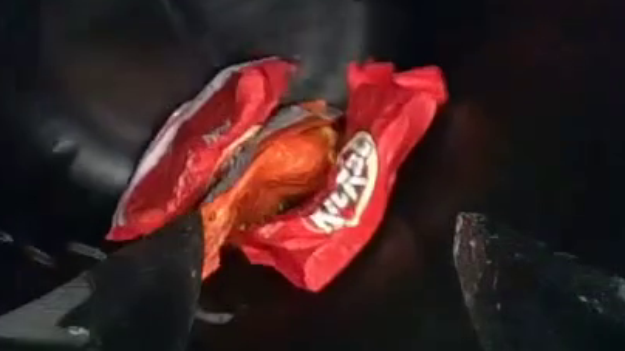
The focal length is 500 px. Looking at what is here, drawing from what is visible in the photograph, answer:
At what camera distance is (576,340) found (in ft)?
0.235

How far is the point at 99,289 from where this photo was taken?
0.069 meters

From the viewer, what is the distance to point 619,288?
7.5cm

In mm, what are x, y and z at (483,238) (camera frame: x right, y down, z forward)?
(31, 11, 95)

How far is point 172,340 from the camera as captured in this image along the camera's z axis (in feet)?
0.281

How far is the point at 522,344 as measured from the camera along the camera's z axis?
85 mm

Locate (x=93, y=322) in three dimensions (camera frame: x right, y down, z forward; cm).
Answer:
(-2.7, 1.8, 6.1)

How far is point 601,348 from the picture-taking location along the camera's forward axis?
67 mm

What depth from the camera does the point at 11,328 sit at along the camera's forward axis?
5.8 centimetres

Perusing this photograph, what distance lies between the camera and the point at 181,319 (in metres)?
0.091

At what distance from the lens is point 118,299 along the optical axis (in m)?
0.067
